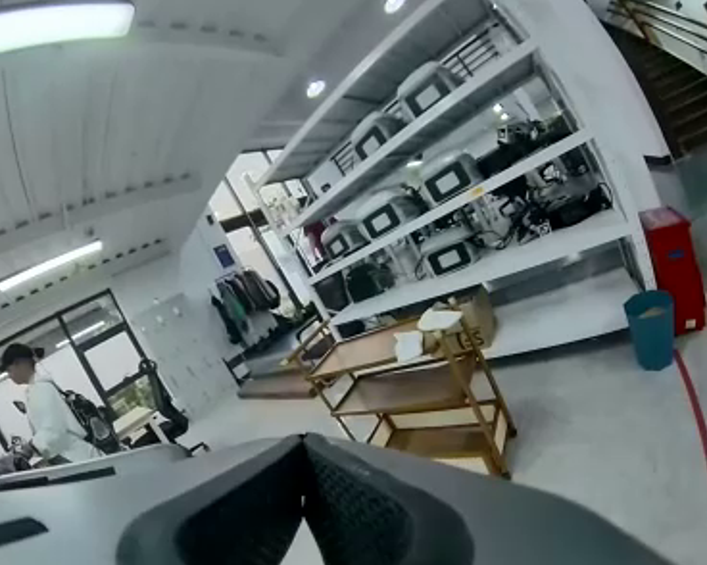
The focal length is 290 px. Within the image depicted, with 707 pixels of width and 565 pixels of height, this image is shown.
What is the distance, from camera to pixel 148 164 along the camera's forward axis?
2.420m

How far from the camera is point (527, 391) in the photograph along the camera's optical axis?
138.3cm

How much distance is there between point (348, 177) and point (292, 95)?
5.501 meters

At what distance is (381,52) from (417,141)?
57.7 centimetres

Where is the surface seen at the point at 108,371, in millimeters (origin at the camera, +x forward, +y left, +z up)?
(3378, 3701, -1358)

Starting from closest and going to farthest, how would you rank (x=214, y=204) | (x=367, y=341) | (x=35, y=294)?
(x=367, y=341) → (x=35, y=294) → (x=214, y=204)

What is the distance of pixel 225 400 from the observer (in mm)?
3865

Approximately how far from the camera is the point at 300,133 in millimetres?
1705

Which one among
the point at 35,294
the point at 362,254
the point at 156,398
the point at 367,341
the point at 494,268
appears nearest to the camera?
the point at 367,341

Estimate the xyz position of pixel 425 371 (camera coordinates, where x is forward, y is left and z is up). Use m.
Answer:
(1.213, -0.313, -0.376)

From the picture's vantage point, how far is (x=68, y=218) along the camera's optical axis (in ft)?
6.577

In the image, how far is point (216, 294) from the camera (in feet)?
15.334

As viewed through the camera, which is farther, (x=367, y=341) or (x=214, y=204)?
(x=214, y=204)

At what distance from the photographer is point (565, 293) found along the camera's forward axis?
1.691 m

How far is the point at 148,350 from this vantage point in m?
3.541

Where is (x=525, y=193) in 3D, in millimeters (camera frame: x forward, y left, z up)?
(4427, -2800, 1440)

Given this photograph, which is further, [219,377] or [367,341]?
[219,377]

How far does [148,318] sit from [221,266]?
1.772 meters

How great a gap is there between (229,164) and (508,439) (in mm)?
3462

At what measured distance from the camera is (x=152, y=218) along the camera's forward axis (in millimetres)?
3425

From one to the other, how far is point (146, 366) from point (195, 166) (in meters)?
2.321

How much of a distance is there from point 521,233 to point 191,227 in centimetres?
420.5

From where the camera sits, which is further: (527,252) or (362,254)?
(362,254)
